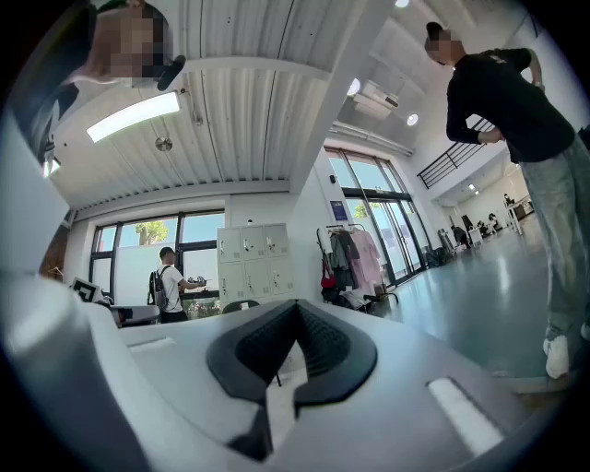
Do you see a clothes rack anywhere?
Yes.
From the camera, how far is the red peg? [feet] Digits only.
No red peg visible.
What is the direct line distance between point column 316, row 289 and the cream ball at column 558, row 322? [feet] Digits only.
No cream ball in view.
